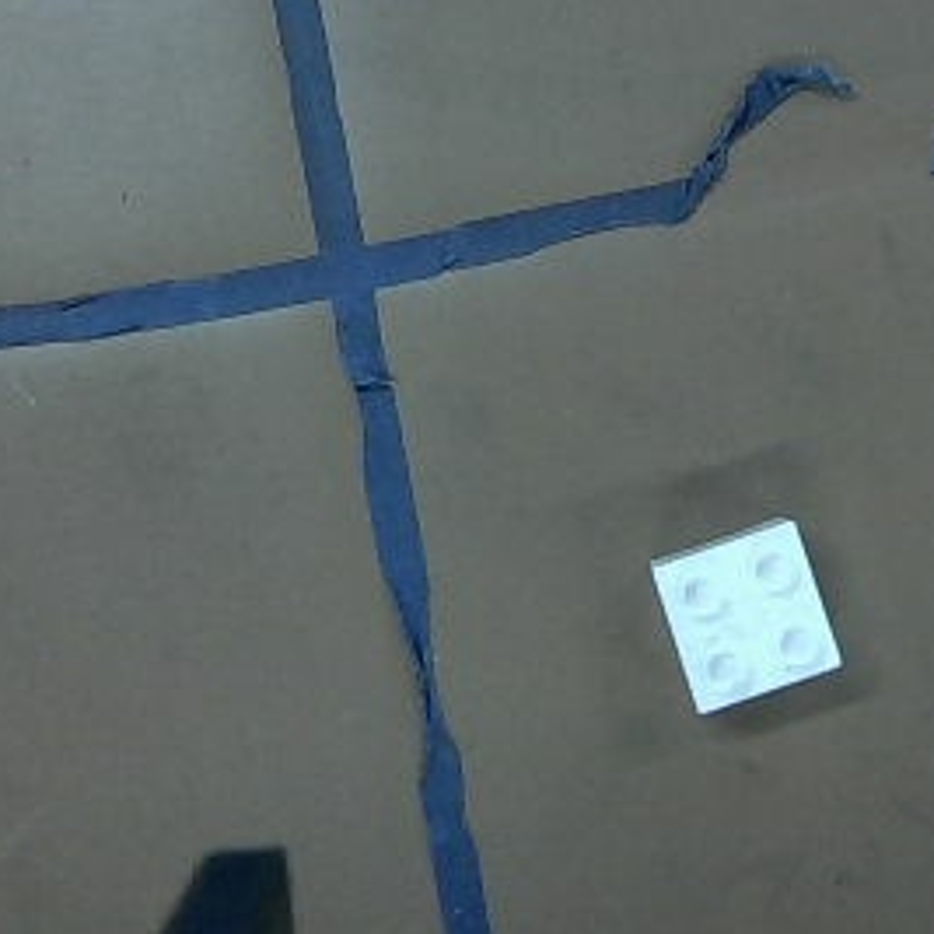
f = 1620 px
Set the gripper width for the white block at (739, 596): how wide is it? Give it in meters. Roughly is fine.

0.03 m.

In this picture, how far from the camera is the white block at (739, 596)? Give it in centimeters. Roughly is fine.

33 cm.

